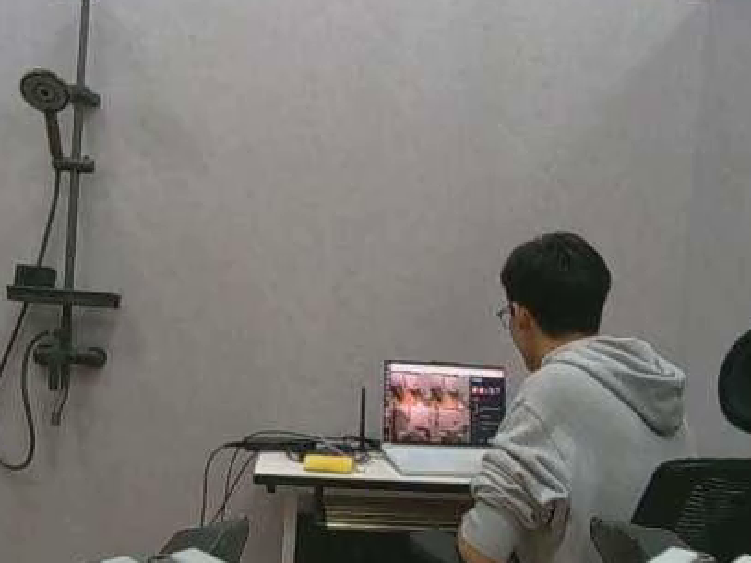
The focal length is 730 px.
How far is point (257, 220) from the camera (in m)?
2.071
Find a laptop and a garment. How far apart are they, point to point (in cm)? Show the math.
Laptop: pixel (441, 407), depth ≈ 196.1 cm
Garment: pixel (589, 425), depth ≈ 111.0 cm
Difference across the image ≈ 16.4 cm
Depth difference = 196.1 - 111.0 = 85.1 cm
Straight-line distance = √(difference across the image² + depth difference²) = √(16.4² + 85.1²) = 86.7 cm
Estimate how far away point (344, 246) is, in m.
2.104
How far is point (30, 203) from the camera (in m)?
1.997
